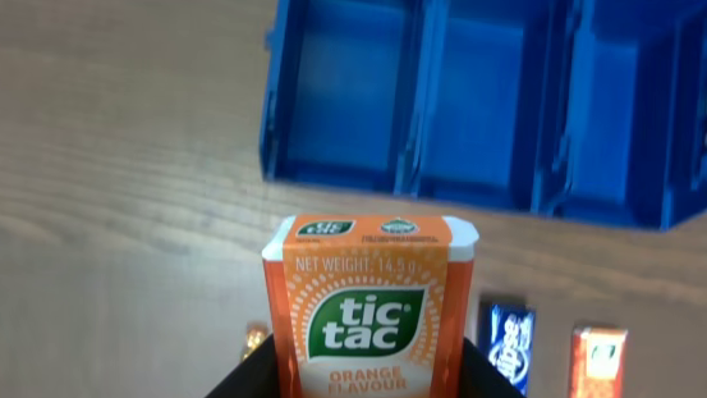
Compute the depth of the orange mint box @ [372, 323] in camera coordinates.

About 72 mm.

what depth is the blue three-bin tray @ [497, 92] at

It's 347 mm away.

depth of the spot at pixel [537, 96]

The spot at pixel [537, 96] sits about 311 mm away.

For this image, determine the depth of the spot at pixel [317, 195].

About 330 mm from the camera.

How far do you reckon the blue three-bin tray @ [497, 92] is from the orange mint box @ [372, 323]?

The distance is about 319 mm.

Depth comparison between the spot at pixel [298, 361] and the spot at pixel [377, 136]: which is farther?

The spot at pixel [377, 136] sits farther back.

